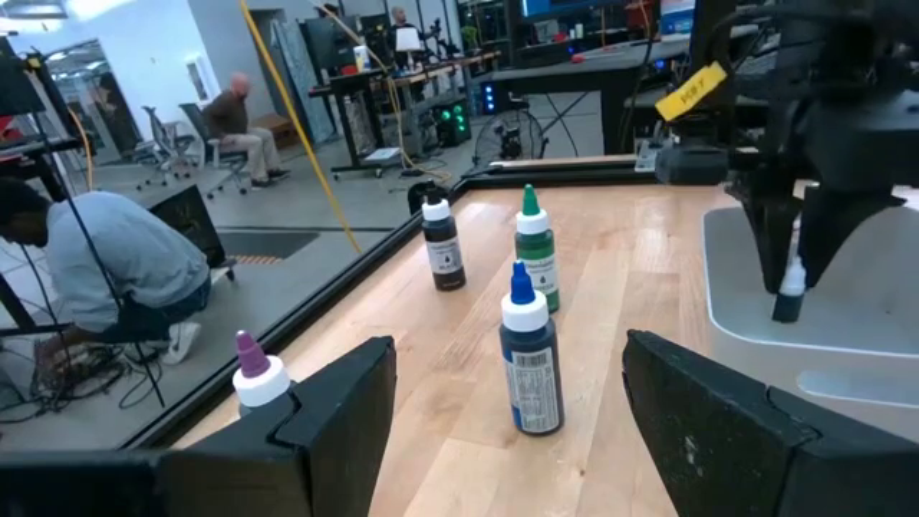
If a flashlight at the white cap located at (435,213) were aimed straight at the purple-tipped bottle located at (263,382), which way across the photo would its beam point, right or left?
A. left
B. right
A
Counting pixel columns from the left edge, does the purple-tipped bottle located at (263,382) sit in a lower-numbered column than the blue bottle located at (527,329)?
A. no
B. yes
B
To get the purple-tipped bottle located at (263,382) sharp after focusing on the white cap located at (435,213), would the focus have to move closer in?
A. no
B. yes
B
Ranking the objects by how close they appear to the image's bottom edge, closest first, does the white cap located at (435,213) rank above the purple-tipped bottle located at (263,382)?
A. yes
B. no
B
